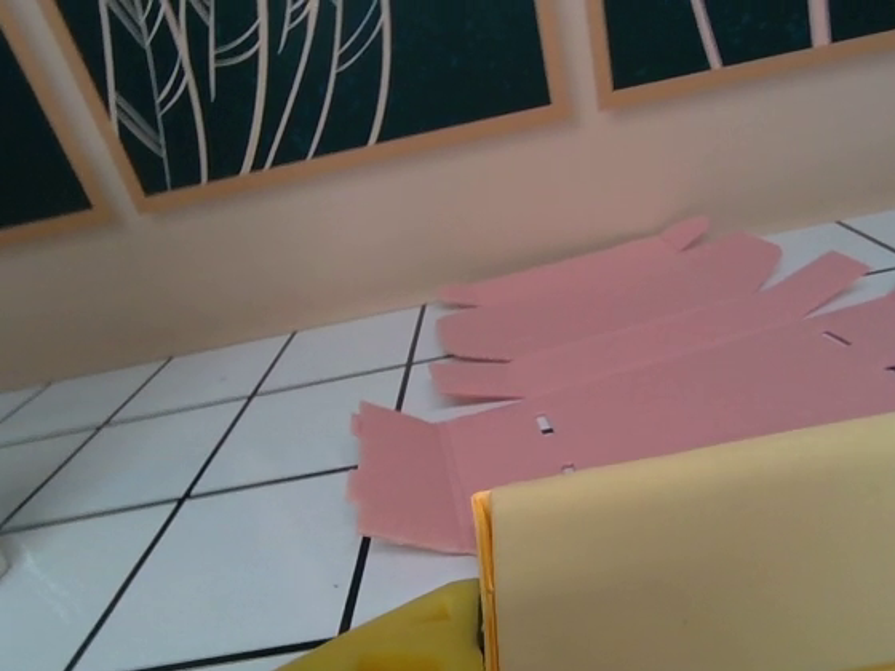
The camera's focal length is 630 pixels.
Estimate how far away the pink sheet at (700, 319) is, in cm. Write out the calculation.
True size ≈ 22.4 cm
Edges: (441, 392), (863, 274)
Size in the image = √((863 - 441)² + (392 - 274)²) = 438 px
Distance = focal length · true size / size in the image = 630 · 22.4 / 438 = 32.2 cm
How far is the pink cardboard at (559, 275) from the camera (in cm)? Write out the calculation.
True size ≈ 18.1 cm
Edges: (458, 304), (703, 235)
Size in the image = √((703 - 458)² + (304 - 235)²) = 255 px
Distance = focal length · true size / size in the image = 630 · 18.1 / 255 = 44.7 cm
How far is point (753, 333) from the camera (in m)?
0.321
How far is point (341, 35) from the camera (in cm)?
41.9
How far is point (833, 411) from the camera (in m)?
0.249
